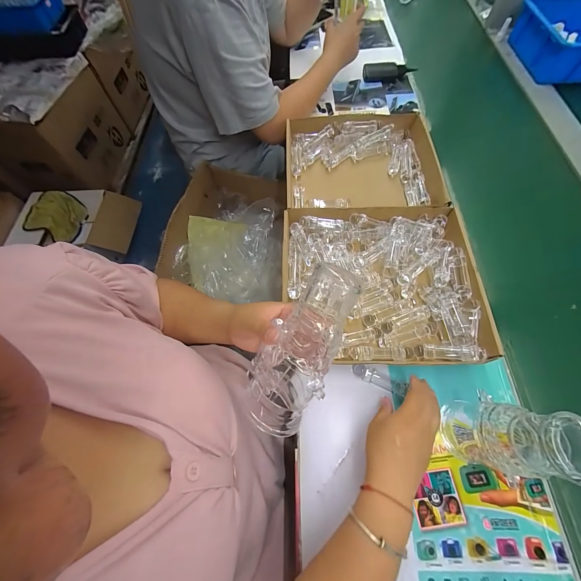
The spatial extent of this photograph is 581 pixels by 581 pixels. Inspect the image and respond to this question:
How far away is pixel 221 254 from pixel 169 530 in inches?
25.46

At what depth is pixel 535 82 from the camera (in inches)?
29.13

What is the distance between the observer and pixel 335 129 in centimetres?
59.0

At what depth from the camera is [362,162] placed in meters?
0.59

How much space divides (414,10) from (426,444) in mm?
1415

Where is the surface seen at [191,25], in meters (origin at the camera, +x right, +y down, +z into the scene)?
(-0.181, -0.487, 0.473)

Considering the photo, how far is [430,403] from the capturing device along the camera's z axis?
332mm

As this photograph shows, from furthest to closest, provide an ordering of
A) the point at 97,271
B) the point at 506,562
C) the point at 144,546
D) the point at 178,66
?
the point at 178,66
the point at 506,562
the point at 97,271
the point at 144,546

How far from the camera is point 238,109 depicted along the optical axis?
56.2 cm

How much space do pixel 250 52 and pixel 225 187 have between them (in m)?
0.34

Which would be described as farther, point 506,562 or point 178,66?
point 178,66

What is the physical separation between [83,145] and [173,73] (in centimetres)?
107.9

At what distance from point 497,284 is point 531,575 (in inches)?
28.48

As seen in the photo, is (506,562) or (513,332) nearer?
(506,562)

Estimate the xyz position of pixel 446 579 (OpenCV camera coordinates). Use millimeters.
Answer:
(189, 350, 313)

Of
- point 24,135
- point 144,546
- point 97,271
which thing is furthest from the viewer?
point 24,135

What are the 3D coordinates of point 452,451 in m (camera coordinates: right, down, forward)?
(0.228, 0.227, 0.363)

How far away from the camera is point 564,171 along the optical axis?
1.977 ft

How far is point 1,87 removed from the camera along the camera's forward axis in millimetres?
1137

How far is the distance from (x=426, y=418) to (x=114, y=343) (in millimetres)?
353

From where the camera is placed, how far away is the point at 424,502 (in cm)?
34.3

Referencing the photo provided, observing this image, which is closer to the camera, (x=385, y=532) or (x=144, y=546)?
(x=144, y=546)

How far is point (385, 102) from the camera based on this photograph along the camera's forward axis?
68.9 cm
